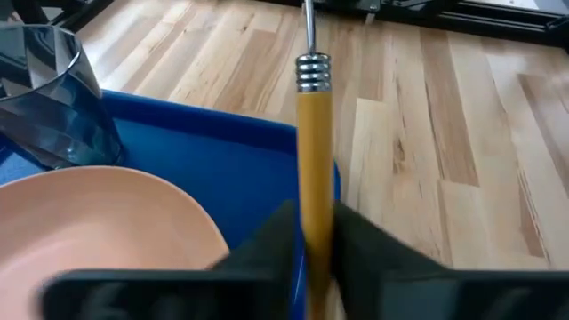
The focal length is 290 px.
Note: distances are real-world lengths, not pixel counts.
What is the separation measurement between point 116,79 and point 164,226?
0.747 feet

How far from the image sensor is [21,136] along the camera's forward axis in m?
0.214

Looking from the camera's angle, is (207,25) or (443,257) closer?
(443,257)

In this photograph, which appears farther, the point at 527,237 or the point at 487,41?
the point at 487,41

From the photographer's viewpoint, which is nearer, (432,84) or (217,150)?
(217,150)

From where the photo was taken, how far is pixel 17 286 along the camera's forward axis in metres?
0.218

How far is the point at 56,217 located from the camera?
247 mm

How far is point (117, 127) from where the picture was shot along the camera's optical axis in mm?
321

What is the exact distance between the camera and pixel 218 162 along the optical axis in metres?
0.300

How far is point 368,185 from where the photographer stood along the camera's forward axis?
0.291 m

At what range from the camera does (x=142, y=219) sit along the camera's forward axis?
9.98 inches

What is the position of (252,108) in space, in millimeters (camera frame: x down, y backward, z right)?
(-66, -346, -42)

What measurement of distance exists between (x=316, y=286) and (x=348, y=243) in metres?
0.025

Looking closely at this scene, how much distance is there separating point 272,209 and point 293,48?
258 mm

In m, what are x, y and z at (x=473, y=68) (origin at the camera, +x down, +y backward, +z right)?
(-0.135, -0.412, 0.270)

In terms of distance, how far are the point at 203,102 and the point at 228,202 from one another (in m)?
0.141

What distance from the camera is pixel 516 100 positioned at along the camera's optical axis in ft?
1.235
